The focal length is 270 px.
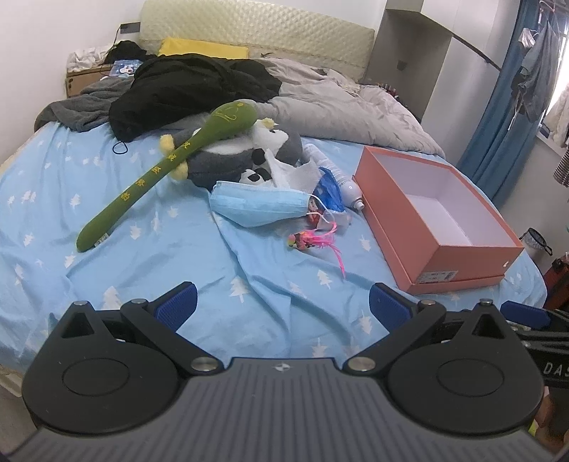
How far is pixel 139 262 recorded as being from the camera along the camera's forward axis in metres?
0.343

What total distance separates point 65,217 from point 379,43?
92.23 inches

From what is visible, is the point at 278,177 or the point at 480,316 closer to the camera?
the point at 480,316

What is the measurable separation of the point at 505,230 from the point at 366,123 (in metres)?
0.577

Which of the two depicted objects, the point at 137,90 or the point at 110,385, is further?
the point at 137,90

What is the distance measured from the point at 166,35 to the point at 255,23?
658mm

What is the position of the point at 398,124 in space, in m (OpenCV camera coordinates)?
(0.532, -0.457, 1.090)

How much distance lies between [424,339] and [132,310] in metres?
0.101

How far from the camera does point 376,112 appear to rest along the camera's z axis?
1096 millimetres

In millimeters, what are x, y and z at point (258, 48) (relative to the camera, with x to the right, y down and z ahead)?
(-184, -1289, 1655)

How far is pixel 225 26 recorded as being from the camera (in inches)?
59.23

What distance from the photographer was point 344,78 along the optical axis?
1.399 metres

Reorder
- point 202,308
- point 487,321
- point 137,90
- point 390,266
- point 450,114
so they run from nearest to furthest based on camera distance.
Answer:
1. point 487,321
2. point 202,308
3. point 390,266
4. point 137,90
5. point 450,114

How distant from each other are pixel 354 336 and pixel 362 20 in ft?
7.473

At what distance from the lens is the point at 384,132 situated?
869 millimetres

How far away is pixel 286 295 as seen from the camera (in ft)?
1.170

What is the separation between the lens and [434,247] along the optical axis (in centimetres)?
34.4

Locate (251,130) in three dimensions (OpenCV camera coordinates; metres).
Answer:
(-0.070, -0.201, 0.549)

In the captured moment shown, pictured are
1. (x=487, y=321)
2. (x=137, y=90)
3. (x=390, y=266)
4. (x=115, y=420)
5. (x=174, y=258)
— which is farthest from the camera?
(x=137, y=90)

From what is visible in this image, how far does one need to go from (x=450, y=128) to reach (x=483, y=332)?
2.455 m

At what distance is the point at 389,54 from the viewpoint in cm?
180.8

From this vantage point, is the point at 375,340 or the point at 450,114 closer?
the point at 375,340

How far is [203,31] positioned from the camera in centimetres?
149.2
